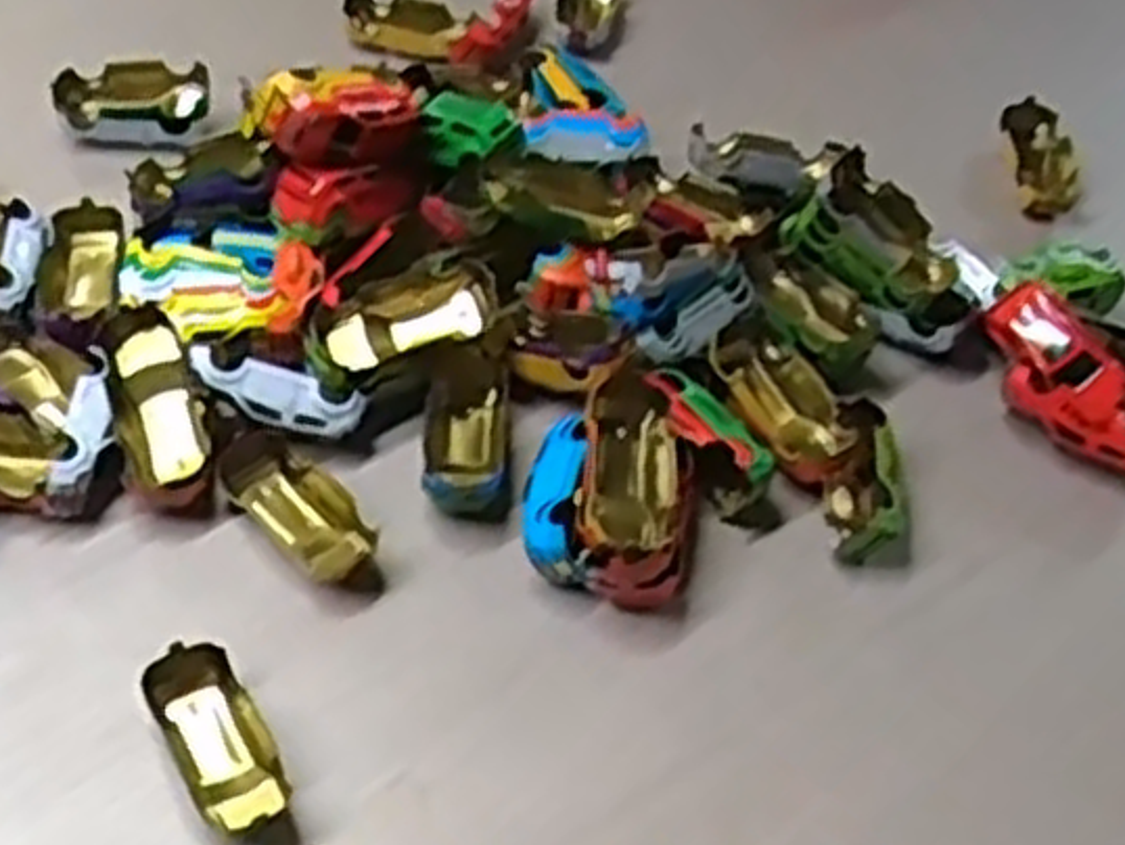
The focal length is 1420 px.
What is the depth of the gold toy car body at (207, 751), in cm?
42.7
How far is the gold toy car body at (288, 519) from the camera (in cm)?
48.8
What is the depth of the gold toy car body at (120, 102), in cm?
60.8
